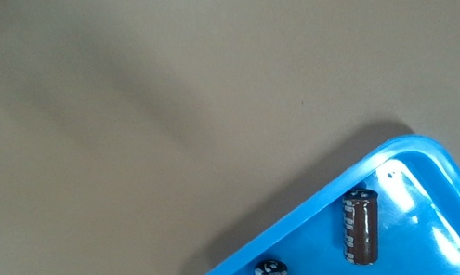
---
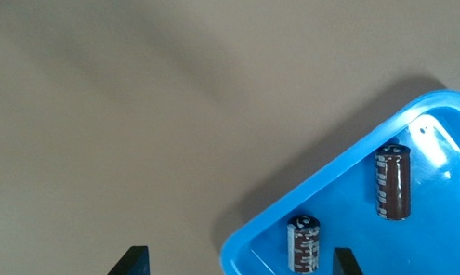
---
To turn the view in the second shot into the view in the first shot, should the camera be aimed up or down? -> up
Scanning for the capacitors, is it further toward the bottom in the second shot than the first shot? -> no
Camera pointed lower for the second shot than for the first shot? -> yes
